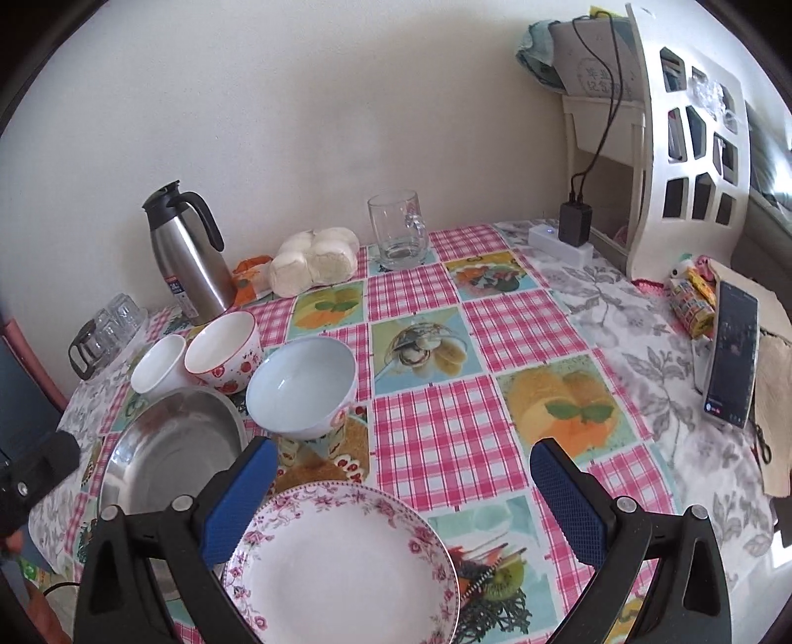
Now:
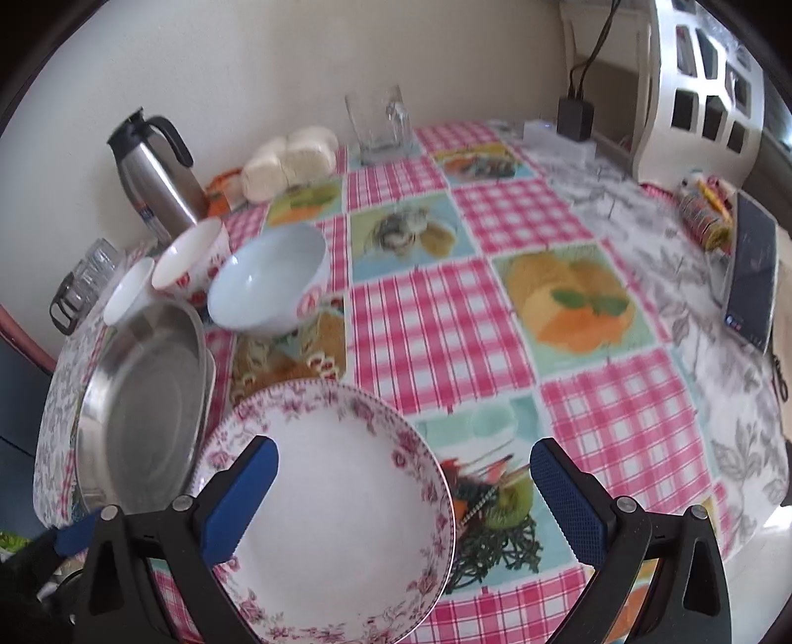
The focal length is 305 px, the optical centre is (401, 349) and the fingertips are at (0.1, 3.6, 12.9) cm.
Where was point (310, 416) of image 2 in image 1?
[339, 509]
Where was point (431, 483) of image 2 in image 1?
[441, 565]
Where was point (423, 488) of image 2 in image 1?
[434, 570]
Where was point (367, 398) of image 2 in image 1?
[390, 499]
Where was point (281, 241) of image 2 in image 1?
[312, 351]
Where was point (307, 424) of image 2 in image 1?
[336, 515]
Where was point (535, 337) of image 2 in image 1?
[530, 446]
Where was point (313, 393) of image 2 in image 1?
[343, 492]
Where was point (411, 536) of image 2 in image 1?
[423, 606]
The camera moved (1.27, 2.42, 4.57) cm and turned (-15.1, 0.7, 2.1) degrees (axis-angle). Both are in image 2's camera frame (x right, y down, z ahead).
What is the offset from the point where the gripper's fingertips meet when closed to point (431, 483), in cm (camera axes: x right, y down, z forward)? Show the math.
Same point in image 1: (441, 565)
Lens distortion: too large to triangulate
Depth by eye ~ 15.2 cm
Right of the camera ~ 1.6 cm
Down from the camera ~ 7.2 cm
From the fingertips = (right, down, depth) - fingertips = (1.6, 7.2, 15.2) - (0.1, 3.6, 12.9) = (1.5, 3.6, 2.3) cm
Between the fingers? no
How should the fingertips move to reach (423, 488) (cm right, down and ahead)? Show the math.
Same point in image 1: (434, 570)
Lens distortion: too large to triangulate
Depth by eye ~ 15.7 cm
Right of the camera ~ 1.2 cm
Down from the camera ~ 7.8 cm
From the fingertips = (right, down, depth) - fingertips = (1.2, 7.8, 15.7) - (0.1, 3.6, 12.9) = (1.1, 4.2, 2.8) cm
Between the fingers? no
